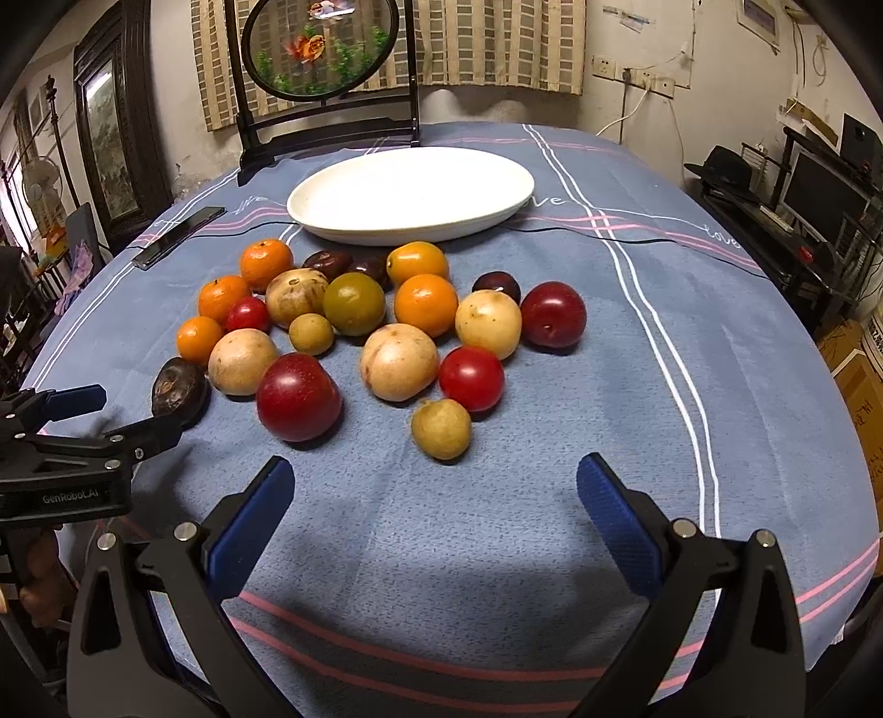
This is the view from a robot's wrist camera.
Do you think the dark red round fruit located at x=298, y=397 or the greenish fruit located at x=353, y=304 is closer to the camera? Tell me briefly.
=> the dark red round fruit
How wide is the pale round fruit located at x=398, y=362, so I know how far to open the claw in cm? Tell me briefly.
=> Around 3.9 cm, I'd say.
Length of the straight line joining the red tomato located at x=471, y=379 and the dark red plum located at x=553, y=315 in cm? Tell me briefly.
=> Around 6.1 cm, point to point.
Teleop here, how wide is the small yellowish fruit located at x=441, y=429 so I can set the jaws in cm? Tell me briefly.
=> Probably around 2.6 cm.
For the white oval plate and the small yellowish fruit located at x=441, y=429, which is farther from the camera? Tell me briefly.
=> The white oval plate sits farther back.
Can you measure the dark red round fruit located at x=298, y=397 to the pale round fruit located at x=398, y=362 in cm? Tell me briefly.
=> 4.9 cm
